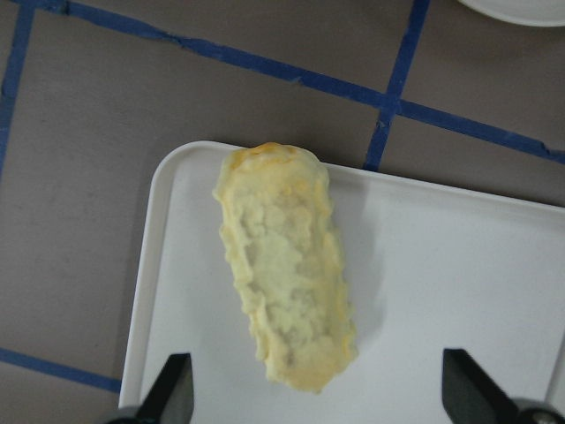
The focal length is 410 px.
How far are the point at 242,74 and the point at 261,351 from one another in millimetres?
148

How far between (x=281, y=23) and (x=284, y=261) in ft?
0.418

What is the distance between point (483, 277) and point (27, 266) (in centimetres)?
26.9

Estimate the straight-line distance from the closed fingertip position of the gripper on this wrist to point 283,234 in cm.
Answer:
6.4

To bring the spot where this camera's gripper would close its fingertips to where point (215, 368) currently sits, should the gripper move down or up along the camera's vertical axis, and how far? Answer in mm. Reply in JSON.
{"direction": "down", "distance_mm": 36}

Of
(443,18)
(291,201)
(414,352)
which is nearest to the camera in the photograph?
(291,201)

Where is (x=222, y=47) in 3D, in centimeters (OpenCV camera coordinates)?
(-3.3, -9.0, 22.3)

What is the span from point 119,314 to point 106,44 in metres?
0.155

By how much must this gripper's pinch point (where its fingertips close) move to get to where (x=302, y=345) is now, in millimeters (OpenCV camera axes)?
(-3, 11, 50)

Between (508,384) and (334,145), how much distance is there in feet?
0.602

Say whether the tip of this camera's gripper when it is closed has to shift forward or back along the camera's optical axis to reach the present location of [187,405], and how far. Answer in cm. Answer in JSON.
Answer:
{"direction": "back", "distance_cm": 2.2}

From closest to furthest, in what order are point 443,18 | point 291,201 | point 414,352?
point 291,201
point 443,18
point 414,352

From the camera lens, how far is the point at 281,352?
209 mm

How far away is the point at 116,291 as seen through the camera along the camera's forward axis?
9.58 inches

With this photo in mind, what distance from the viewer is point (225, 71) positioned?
225mm

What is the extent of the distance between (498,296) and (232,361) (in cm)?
16.3

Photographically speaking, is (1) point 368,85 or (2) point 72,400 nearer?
(1) point 368,85

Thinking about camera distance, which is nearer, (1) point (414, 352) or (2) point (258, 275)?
(2) point (258, 275)

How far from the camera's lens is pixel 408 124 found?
0.750ft

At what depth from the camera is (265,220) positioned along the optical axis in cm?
20.1

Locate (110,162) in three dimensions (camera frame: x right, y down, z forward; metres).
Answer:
(-0.098, -0.028, 0.233)

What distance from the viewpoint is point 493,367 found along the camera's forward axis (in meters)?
0.251

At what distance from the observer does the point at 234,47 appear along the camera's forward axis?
0.733 ft

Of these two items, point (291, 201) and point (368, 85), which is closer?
point (291, 201)

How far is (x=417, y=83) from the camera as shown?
0.226 m

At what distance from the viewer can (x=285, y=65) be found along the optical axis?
22.4 cm

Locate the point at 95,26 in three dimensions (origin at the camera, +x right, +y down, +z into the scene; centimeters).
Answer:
(-10.3, -10.1, 22.3)
